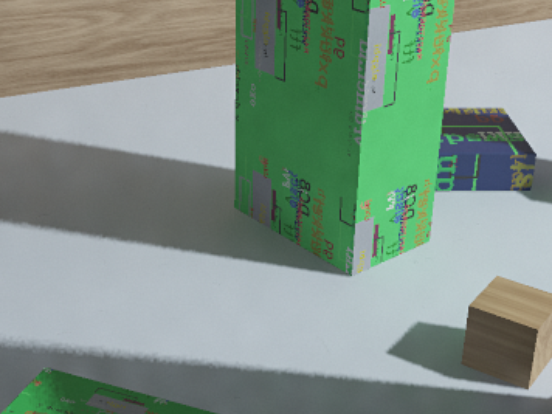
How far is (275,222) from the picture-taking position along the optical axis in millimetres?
579

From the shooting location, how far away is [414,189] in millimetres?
549

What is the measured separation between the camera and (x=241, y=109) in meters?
0.573

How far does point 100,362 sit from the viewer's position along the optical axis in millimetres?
467
